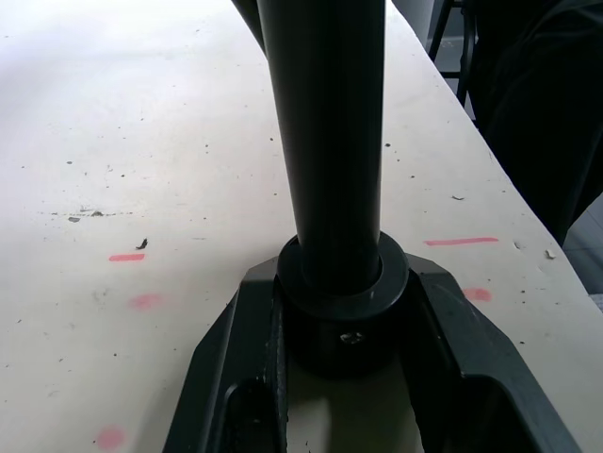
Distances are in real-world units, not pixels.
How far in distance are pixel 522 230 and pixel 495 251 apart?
0.049 ft

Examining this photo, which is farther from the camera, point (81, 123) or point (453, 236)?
point (81, 123)

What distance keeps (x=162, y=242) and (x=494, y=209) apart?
11.3cm

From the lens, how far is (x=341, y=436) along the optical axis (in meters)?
0.080

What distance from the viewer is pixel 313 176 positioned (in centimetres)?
6.1

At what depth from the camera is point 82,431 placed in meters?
0.080

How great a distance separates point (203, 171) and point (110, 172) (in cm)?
4.0

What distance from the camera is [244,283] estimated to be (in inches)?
2.95

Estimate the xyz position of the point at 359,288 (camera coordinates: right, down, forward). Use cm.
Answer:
(1.1, 1.2, 7.3)

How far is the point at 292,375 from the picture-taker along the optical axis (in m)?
0.085

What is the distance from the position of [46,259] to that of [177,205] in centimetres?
4.4

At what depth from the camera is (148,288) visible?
107 mm

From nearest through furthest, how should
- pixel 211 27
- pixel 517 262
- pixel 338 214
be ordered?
pixel 338 214
pixel 517 262
pixel 211 27

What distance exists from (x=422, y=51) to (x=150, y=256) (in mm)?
208

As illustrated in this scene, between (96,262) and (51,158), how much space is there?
75 mm

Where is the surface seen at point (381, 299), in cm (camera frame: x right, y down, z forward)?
(1.5, 1.4, 7.2)

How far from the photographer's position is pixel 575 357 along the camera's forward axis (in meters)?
0.089

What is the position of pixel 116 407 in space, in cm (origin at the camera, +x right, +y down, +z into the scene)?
(-4.3, 4.2, 8.4)

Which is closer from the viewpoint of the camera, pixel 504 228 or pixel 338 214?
pixel 338 214

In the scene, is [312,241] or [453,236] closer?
[312,241]

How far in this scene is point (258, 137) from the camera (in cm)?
16.1

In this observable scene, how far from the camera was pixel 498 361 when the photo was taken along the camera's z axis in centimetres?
6.0

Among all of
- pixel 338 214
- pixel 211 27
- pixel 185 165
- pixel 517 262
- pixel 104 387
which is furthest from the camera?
pixel 211 27
